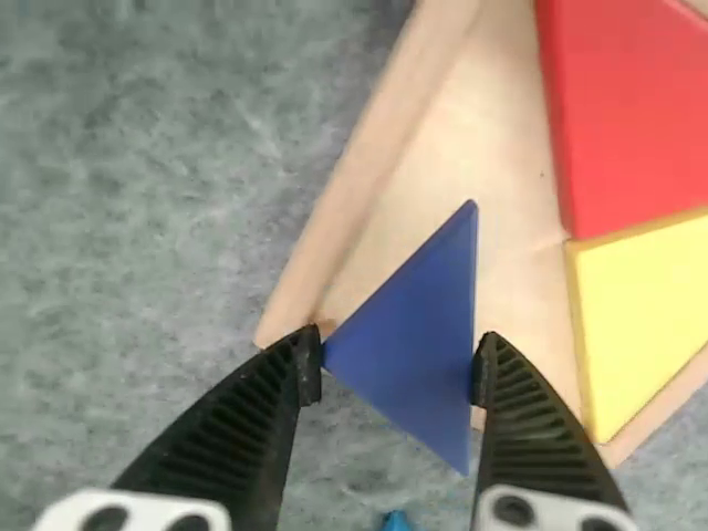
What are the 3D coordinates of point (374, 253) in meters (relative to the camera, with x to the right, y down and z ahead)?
(0.003, -0.003, 0.136)

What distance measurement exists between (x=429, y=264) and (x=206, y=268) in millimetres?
61

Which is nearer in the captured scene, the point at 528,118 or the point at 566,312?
the point at 528,118

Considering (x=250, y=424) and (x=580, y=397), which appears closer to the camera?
(x=250, y=424)

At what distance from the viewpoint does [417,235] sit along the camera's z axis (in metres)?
0.133

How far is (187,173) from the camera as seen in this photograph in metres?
0.123

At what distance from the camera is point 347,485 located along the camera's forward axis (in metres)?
0.177

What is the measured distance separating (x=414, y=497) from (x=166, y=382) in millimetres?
96

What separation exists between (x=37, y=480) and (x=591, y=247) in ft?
0.634

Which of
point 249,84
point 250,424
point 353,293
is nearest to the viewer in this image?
point 250,424

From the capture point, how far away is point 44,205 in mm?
126

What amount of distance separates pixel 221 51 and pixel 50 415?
0.126 m

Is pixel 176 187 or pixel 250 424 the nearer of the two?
pixel 250 424

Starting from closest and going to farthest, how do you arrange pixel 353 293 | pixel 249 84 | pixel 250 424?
pixel 250 424, pixel 249 84, pixel 353 293

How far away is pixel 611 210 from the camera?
122 millimetres

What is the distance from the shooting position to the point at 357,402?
0.159 meters

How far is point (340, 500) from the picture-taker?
0.181 meters

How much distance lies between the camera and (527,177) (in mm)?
127

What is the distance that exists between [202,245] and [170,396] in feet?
0.180

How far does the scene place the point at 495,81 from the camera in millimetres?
116

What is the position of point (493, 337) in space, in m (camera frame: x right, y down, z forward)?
(0.032, 0.018, 0.121)

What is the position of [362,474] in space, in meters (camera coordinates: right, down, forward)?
(-0.001, 0.073, 0.175)

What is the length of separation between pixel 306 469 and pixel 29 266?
107 millimetres
